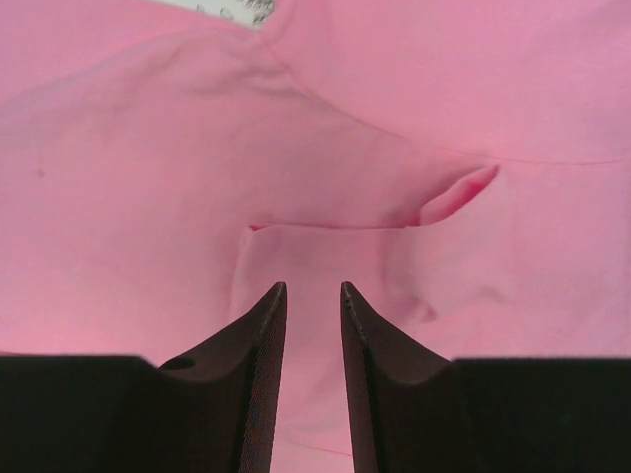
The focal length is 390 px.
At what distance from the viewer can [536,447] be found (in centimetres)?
2.9

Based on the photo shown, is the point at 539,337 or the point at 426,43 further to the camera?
the point at 539,337

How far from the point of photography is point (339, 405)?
9.41 inches

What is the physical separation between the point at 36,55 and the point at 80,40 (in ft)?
0.08

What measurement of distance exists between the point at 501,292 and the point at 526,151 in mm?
79

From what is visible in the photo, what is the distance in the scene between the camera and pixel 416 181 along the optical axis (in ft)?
0.69

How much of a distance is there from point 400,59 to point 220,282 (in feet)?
0.51

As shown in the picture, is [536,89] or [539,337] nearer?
[536,89]

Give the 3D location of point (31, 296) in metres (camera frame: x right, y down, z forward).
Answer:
(-0.168, 0.035, 0.230)

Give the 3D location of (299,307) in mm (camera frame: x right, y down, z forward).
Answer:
(-9, 41, 227)

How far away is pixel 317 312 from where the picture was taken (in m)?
0.23

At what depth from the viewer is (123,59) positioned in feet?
0.66

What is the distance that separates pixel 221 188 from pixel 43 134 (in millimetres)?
100

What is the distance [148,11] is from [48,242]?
0.14m

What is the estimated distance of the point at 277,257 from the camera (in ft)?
0.73

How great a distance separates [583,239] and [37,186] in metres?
0.30

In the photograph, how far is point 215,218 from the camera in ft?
0.71

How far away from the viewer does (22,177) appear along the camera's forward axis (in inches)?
8.49

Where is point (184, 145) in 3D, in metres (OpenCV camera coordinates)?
(-0.070, -0.049, 0.210)

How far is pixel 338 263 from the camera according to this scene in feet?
0.72
